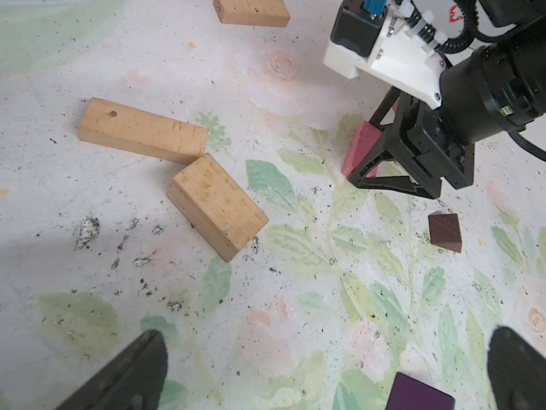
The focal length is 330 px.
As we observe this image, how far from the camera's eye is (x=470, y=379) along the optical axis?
0.903 feet

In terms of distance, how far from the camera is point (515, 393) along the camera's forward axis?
0.082m

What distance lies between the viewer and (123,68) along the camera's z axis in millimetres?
267

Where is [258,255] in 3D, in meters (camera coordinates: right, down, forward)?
(-0.008, 0.032, 0.251)

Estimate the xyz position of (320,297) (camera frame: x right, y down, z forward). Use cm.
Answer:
(3.7, 6.3, 25.6)

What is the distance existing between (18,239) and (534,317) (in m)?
0.440

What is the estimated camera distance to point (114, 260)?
22.0cm

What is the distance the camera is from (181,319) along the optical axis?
221 millimetres

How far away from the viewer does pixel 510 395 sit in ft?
0.277

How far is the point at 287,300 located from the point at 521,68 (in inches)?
8.32

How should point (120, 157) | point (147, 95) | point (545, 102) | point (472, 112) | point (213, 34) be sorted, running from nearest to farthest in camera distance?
1. point (545, 102)
2. point (472, 112)
3. point (120, 157)
4. point (147, 95)
5. point (213, 34)

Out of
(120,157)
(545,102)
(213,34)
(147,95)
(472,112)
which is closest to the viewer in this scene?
(545,102)

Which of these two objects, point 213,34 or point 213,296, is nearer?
point 213,296

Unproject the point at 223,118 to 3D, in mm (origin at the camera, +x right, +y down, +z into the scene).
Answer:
(-39, -69, 282)

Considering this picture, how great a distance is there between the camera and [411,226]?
31.3 cm

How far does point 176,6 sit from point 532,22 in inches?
11.47

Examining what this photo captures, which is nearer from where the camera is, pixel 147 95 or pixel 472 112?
pixel 472 112

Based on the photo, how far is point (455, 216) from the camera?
1.027 feet

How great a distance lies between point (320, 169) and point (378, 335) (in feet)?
0.443

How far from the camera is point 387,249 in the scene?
292mm

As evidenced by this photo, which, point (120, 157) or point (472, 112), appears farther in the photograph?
point (120, 157)

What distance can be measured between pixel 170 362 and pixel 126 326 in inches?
1.20

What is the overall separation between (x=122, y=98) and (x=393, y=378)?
0.277 metres
